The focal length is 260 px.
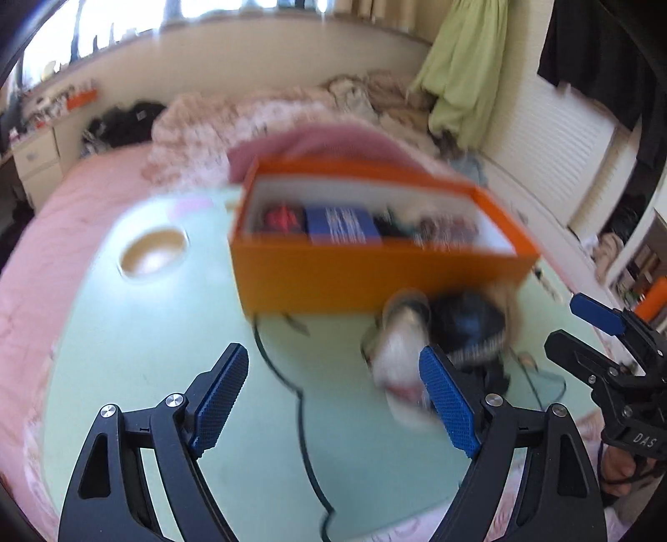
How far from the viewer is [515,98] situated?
1.948 ft

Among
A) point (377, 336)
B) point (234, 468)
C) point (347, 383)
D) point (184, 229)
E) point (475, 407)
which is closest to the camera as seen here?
point (475, 407)

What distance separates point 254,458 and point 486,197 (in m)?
0.294

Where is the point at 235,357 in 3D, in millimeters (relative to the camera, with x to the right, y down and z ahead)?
(-38, 30, 94)

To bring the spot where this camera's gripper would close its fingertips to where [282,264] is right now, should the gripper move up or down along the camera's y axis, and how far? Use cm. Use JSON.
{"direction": "up", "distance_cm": 4.4}

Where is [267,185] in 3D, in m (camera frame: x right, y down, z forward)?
(-0.060, -0.090, 0.225)

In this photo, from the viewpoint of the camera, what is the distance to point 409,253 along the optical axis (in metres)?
0.139

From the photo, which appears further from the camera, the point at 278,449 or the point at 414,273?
the point at 414,273

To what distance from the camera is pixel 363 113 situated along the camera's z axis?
3.093 feet

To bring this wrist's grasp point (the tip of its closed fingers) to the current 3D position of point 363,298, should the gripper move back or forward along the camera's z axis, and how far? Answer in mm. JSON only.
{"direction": "forward", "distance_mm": 37}

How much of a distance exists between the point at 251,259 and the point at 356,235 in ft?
0.346

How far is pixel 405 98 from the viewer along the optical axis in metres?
0.871

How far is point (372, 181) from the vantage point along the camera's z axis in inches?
9.34

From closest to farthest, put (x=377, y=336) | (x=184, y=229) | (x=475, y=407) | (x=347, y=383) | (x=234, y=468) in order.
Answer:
1. (x=475, y=407)
2. (x=234, y=468)
3. (x=347, y=383)
4. (x=377, y=336)
5. (x=184, y=229)

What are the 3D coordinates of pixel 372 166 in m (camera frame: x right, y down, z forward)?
(0.039, -0.109, 0.227)

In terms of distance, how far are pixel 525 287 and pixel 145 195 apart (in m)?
0.795

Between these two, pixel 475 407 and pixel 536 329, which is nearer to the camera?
pixel 475 407

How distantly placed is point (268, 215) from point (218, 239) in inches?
2.10

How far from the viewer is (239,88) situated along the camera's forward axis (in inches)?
36.01

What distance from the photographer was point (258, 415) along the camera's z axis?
12.6cm

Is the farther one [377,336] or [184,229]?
[184,229]

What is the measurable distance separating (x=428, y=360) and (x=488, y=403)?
0.038m

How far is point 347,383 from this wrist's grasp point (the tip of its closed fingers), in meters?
0.033

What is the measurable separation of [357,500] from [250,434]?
6.8 centimetres

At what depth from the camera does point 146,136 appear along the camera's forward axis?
2.518 feet

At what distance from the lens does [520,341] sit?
7.10 inches

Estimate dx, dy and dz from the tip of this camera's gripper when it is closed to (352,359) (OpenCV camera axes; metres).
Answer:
(0.014, 0.015, 0.027)
